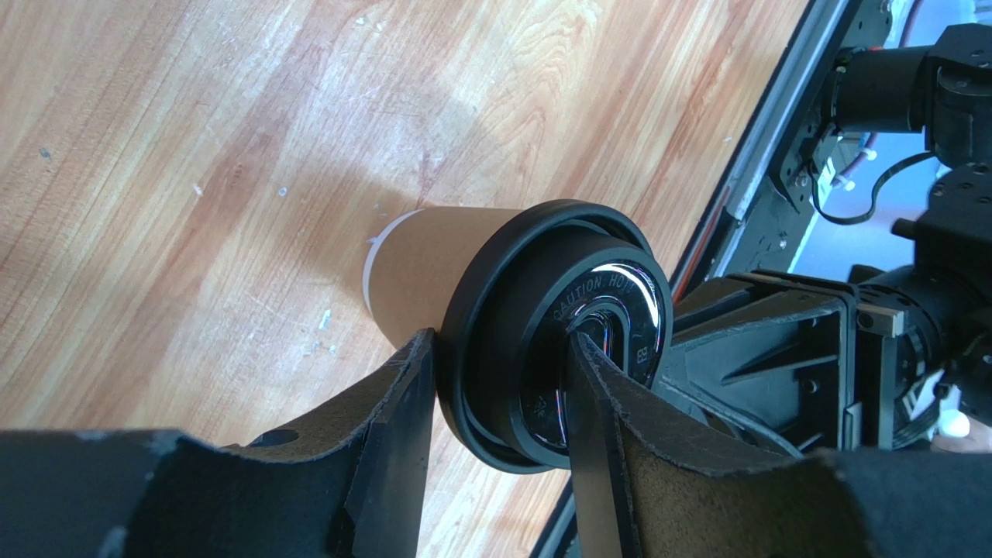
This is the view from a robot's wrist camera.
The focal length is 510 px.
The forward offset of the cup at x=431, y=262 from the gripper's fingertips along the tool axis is 0.025 meters.
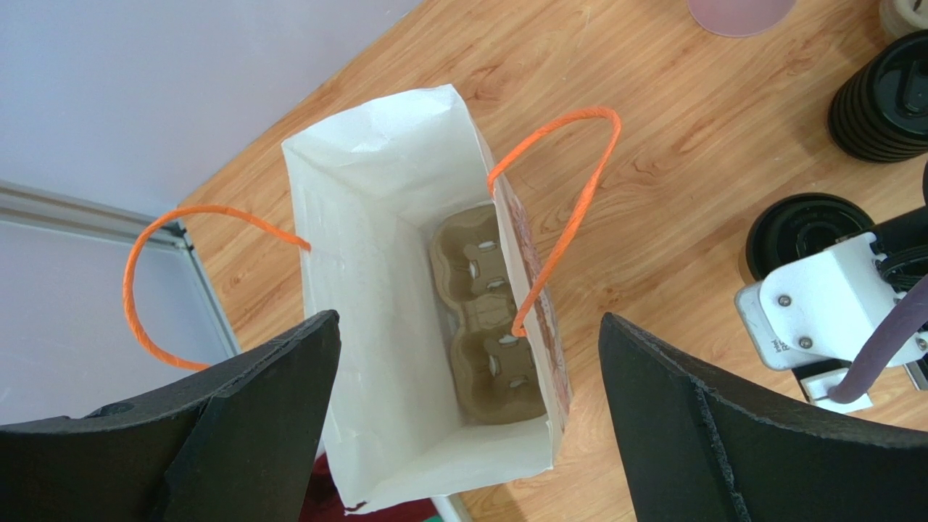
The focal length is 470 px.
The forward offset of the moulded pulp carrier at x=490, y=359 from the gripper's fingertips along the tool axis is 0.156 meters.
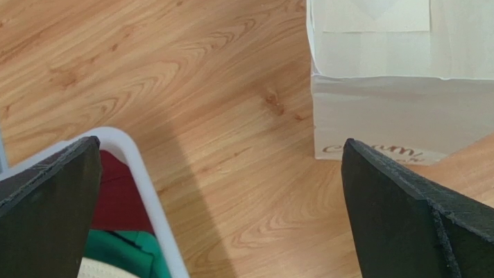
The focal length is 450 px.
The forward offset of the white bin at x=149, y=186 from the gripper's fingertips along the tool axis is 0.108 meters.
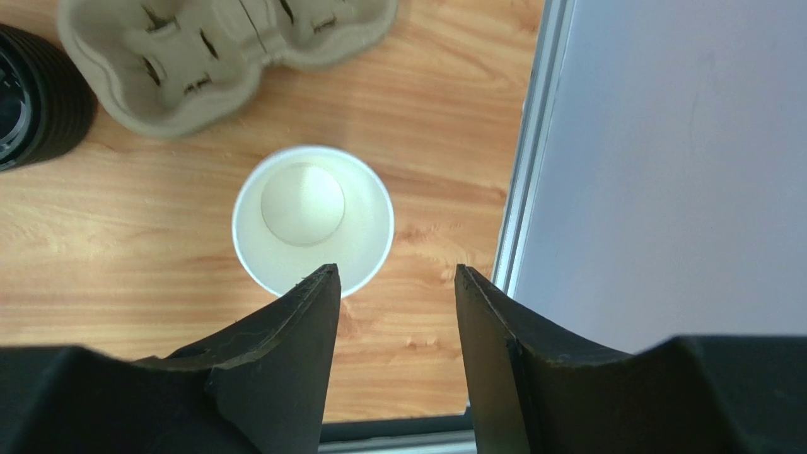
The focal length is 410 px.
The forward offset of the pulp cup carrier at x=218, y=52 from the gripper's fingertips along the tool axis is 0.205 meters.
